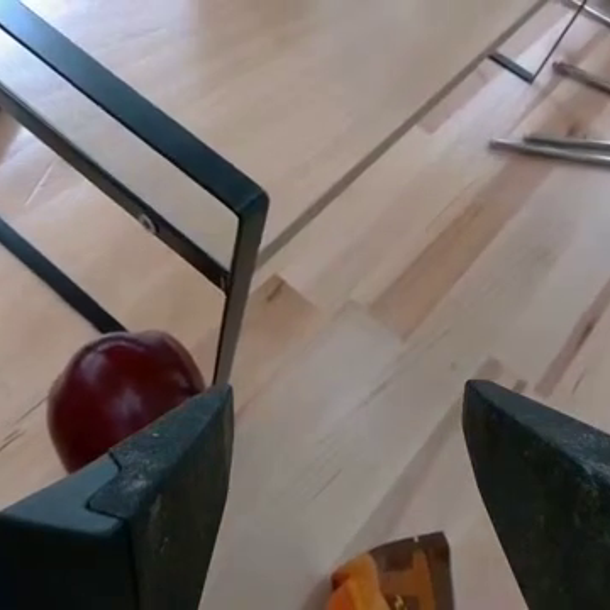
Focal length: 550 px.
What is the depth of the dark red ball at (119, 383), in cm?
23.5
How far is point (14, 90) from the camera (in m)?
0.183
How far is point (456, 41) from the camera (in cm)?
24.0
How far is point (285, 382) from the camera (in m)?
0.309
